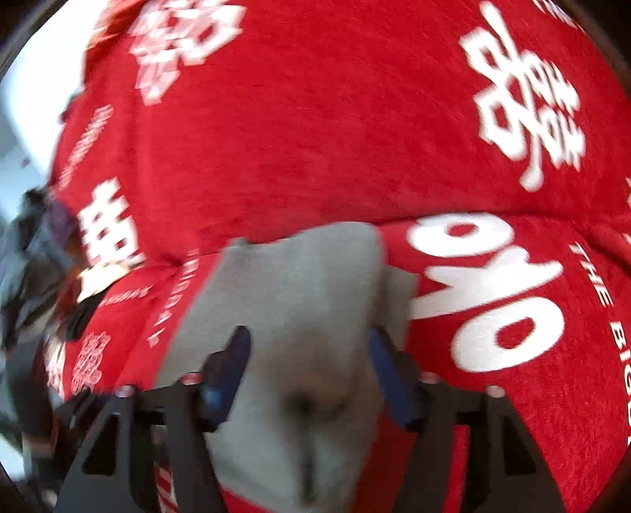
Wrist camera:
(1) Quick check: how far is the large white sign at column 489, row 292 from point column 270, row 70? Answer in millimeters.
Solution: about 315 millimetres
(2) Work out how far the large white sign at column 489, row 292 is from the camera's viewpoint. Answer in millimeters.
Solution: about 183 millimetres
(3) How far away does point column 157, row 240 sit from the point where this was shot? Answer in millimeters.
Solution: about 428 millimetres
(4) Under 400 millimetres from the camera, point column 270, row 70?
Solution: yes
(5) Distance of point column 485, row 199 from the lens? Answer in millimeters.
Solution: about 219 millimetres
